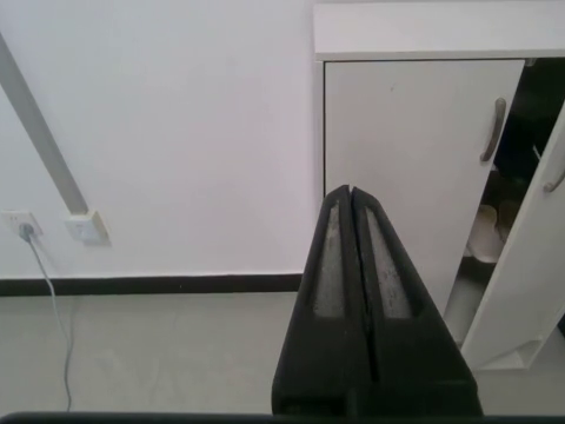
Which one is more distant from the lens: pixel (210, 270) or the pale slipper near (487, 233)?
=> pixel (210, 270)
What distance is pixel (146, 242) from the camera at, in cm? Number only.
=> 101
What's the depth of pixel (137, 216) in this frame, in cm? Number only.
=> 96
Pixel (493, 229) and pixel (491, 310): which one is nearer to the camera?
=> pixel (491, 310)
